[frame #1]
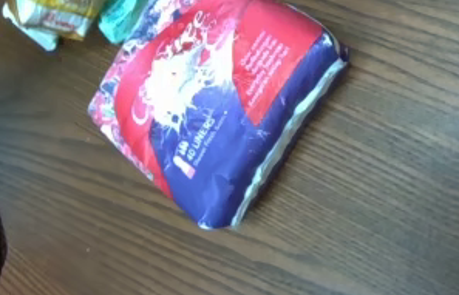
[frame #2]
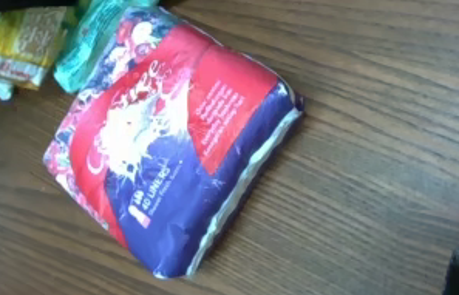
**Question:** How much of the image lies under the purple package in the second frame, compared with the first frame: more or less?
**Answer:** less

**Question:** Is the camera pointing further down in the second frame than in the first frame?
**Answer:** no

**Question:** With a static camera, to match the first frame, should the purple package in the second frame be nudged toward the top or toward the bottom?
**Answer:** toward the top

